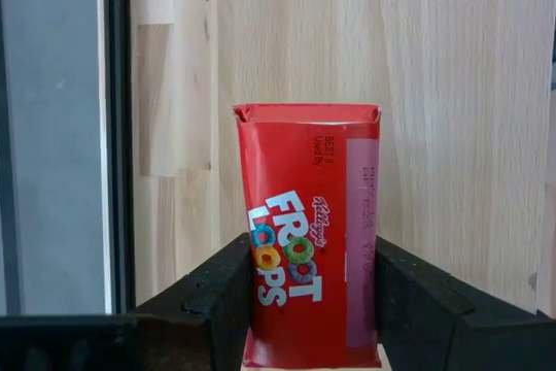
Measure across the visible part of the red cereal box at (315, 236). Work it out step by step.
Physical size ~ 3.3 cm
Opposite edges: (251, 236), (375, 236)
Apparent size = 375 - 251 = 124 px
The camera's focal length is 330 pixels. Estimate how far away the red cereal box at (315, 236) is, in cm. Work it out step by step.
Distance = focal length * physical size / apparent size = 330 * 3.3 / 124 = 8.8 cm
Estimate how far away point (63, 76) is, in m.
1.277
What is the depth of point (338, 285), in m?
0.088
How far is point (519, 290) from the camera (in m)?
0.196
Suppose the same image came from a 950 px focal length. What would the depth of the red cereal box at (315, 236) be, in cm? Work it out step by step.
Distance = focal length * physical size / apparent size = 950 * 3.3 / 124 = 25.3 cm
